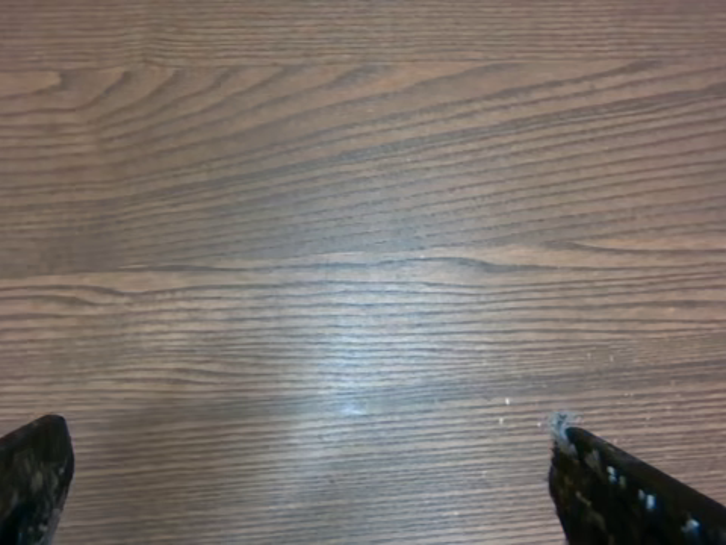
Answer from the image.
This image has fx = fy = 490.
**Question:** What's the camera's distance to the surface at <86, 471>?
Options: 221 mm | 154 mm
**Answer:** 221 mm

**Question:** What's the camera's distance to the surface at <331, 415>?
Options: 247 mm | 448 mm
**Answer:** 247 mm

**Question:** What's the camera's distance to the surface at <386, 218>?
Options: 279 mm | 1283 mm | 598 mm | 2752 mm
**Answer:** 279 mm

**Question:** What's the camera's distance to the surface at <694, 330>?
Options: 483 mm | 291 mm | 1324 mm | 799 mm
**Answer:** 291 mm

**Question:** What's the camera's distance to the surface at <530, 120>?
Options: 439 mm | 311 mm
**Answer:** 311 mm

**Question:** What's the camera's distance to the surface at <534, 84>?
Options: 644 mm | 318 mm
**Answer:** 318 mm

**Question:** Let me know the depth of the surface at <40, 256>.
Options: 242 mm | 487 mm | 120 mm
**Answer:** 242 mm

